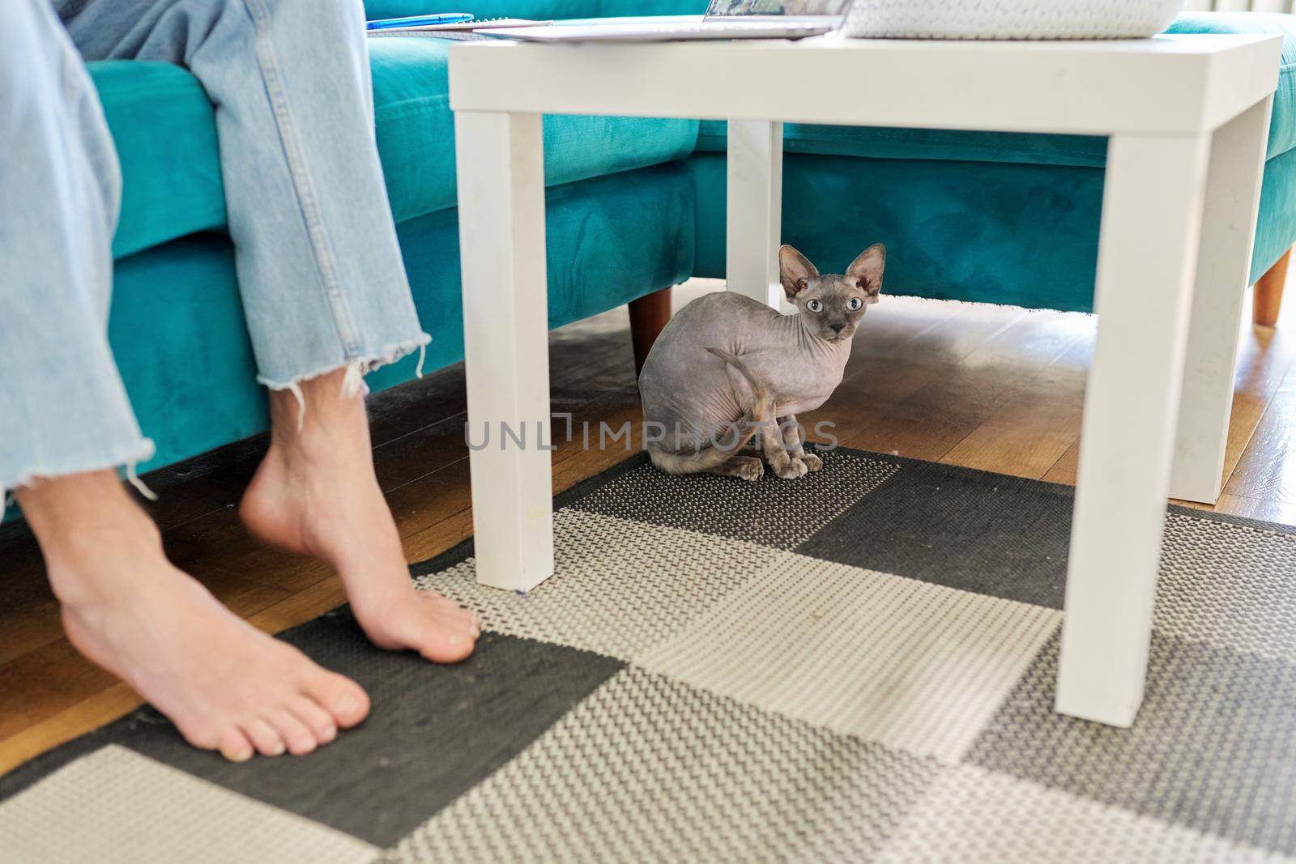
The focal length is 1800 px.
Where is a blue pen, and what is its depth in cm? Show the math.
Pixel: (420, 21)
Endpoints: (364, 26), (472, 15)
Size in the image = sqrt((472 - 364)^2 + (26 - 15)^2) = 109 px
Real size ≈ 10.5 cm
Depth = focal length * real size / size in the image = 1800 * 10.5 / 109 = 173.4 cm
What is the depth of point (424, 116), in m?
1.377
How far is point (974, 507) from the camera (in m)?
1.522
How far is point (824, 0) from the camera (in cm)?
132.7
